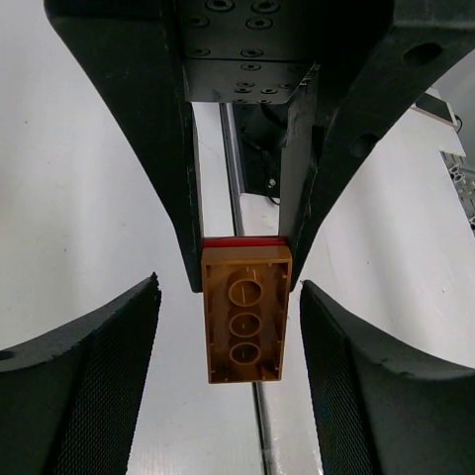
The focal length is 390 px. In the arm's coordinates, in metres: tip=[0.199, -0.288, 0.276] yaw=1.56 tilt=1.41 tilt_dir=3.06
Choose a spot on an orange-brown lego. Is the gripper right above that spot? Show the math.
Orange-brown lego: at (245, 279)
Where the gripper would land: (227, 285)
Error right in the picture ≈ 0.002 m
Error up in the picture ≈ -0.002 m
Picture right, in the arm's axes = (cos(yaw), sin(yaw)) = (cos(1.56), sin(1.56)) = (0.011, 1.000)
Picture up, in the arm's axes = (-sin(yaw), cos(yaw)) = (-1.000, 0.011)
Move = error right · picture right + error up · picture up = 0.002 · (0.011, 1.000) + (-0.002) · (-1.000, 0.011) = (0.002, 0.002) m
Target = tip + move = (0.199, -0.288) + (0.002, 0.002) = (0.201, -0.286) m
Distance to move = √(0.002² + 0.002²) = 0.003 m
Lined up (within 0.02 m)? 0.003 < 0.02, so yes
